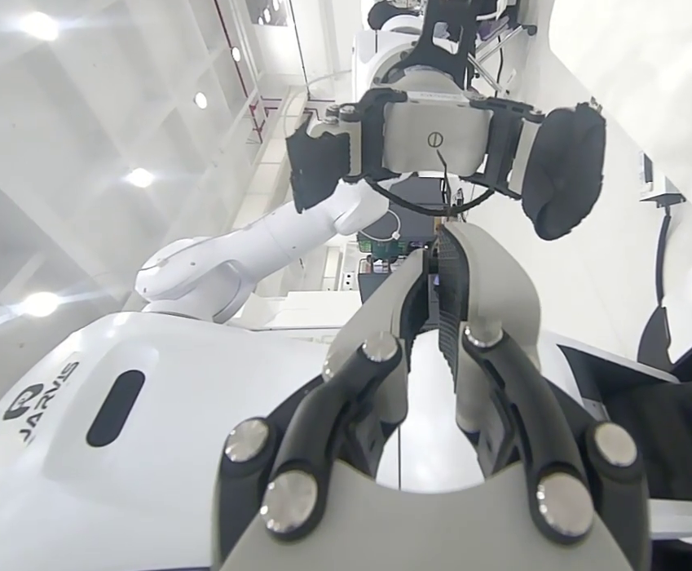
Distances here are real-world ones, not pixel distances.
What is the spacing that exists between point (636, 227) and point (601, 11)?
45.22 inches

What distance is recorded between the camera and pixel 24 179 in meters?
4.510

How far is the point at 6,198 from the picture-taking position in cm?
444.0

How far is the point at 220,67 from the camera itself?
6564 mm

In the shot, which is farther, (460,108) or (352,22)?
(352,22)

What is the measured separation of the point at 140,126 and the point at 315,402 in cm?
626.7

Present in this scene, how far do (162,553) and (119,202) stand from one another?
227.03 inches

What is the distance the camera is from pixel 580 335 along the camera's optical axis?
5.317 feet

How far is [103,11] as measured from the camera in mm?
4771

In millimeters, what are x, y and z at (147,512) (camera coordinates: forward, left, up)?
(377, 155, -185)

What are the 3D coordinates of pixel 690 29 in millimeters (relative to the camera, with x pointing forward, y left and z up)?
(228, -292, 218)

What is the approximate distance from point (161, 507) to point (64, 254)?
17.897 feet

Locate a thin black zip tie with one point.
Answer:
(447, 177)

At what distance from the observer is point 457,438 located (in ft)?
1.194

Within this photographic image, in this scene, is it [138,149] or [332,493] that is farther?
[138,149]

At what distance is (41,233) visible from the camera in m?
4.763

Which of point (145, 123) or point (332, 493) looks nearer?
point (332, 493)

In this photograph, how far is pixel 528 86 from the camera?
213.7 centimetres
